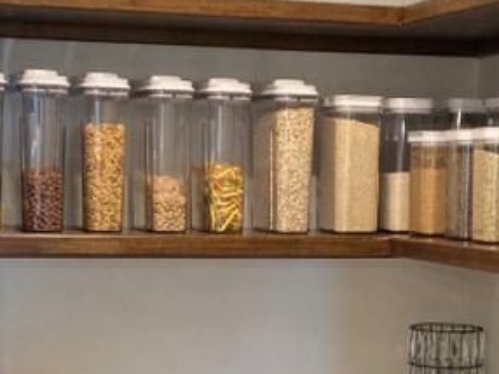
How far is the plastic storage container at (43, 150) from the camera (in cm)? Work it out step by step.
Edge pixels: (42, 69), (42, 232)
Real size: about 28.9 cm
Apparent size = 232 - 69 = 163 px
Focal length: about 1370 px
Distance = focal length * real size / apparent size = 1370 * 28.9 / 163 = 242.9 cm
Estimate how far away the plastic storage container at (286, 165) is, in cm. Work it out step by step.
Edge pixels: (288, 78), (280, 234)
Real size: about 28.6 cm
Apparent size = sqrt((288 - 280)^2 + (234 - 78)^2) = 156 px
Distance = focal length * real size / apparent size = 1370 * 28.6 / 156 = 251.2 cm
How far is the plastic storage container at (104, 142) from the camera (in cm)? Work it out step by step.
Edge pixels: (103, 72), (103, 234)
Real size: about 28.7 cm
Apparent size = 234 - 72 = 162 px
Distance = focal length * real size / apparent size = 1370 * 28.7 / 162 = 242.7 cm
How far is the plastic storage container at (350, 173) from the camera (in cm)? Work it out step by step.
Edge pixels: (350, 95), (346, 234)
Real size: about 26.1 cm
Apparent size = sqrt((350 - 346)^2 + (234 - 95)^2) = 139 px
Distance = focal length * real size / apparent size = 1370 * 26.1 / 139 = 257.2 cm
